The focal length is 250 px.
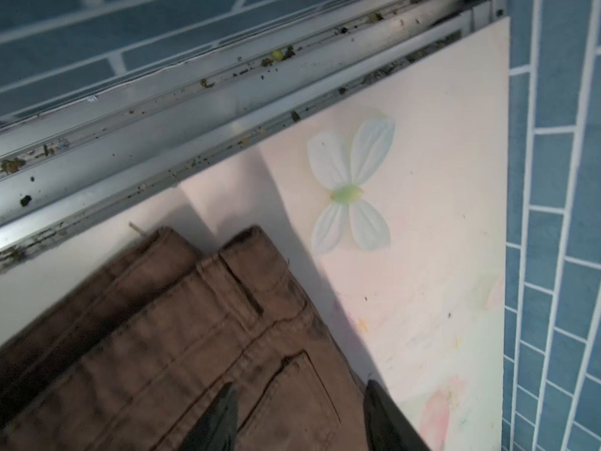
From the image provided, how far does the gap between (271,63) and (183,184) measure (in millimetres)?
119

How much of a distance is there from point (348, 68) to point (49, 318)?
25.4 centimetres

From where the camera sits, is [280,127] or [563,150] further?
[563,150]

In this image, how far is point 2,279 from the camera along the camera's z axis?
12.1 cm

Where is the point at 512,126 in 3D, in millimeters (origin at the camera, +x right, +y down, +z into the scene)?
(246, -107, 302)

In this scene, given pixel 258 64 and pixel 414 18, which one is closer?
pixel 258 64

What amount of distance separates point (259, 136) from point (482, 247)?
0.32 meters

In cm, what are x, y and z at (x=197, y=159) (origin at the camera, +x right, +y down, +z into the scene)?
(-6.7, -3.9, 16.6)

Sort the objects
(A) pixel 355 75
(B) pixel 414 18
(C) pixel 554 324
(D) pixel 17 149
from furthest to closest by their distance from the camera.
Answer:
(C) pixel 554 324, (B) pixel 414 18, (A) pixel 355 75, (D) pixel 17 149

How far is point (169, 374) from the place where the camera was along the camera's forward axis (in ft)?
0.46

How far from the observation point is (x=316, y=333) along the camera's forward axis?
0.595 feet

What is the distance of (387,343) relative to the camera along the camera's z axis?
277mm

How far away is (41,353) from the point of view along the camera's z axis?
0.12m

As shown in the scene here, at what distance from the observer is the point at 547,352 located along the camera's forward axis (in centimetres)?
38.2

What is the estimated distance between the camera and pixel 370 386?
0.286 ft

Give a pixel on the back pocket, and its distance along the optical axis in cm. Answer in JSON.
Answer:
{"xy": [291, 394], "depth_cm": 18.6}

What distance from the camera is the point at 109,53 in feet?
0.46

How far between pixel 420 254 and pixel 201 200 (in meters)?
0.22
